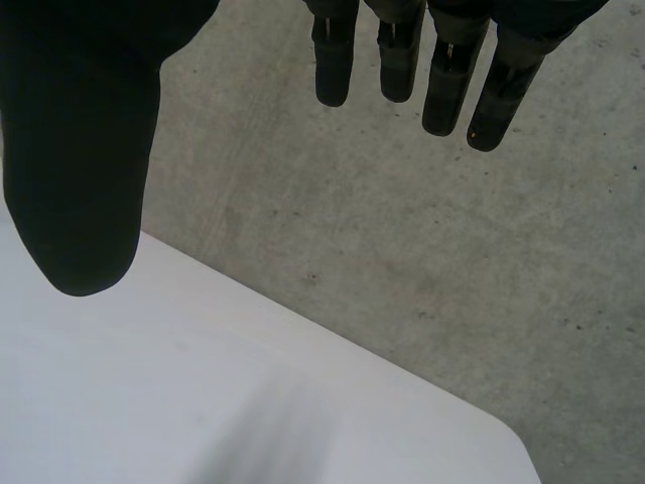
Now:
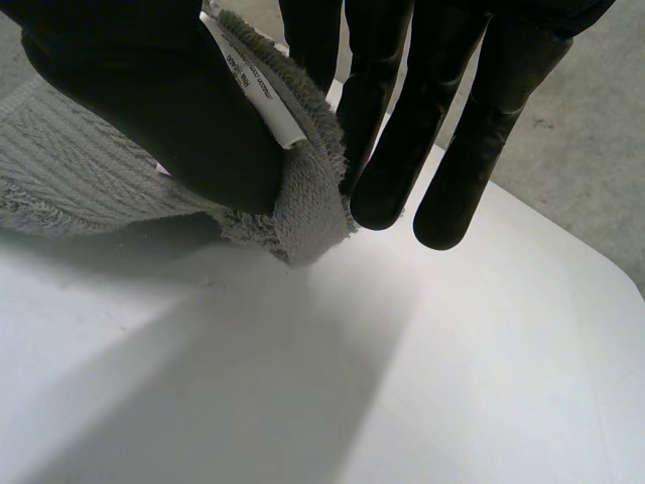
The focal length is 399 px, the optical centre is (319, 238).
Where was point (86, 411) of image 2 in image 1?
out of view
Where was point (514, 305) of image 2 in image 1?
out of view
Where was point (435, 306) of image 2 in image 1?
out of view
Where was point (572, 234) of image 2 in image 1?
[468, 401]
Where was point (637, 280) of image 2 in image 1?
[525, 434]
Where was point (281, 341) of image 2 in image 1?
out of view
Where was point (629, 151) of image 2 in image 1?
[493, 333]
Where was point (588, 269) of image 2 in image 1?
[486, 453]
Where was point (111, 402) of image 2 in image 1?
out of view
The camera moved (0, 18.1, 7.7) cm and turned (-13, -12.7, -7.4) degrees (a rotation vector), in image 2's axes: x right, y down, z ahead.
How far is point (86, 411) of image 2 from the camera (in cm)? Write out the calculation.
Same point in image 1: out of view, so can't triangulate
Estimated depth ≈ 12.0 cm
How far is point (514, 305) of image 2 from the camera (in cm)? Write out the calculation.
Same point in image 1: out of view, so can't triangulate
Estimated depth ≈ 30.5 cm
